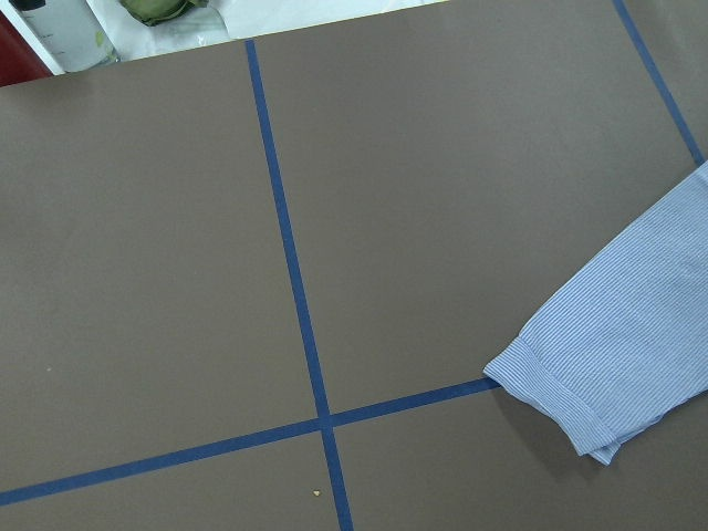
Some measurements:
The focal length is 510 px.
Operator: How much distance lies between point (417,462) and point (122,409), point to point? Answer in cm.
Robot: ~24.7 cm
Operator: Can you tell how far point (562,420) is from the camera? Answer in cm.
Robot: ~40.1 cm
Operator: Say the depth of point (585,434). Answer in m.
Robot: ~0.400 m
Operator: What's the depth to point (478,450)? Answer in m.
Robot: ~0.415 m
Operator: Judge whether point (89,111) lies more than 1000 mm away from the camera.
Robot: no
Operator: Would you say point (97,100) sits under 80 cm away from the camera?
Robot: yes
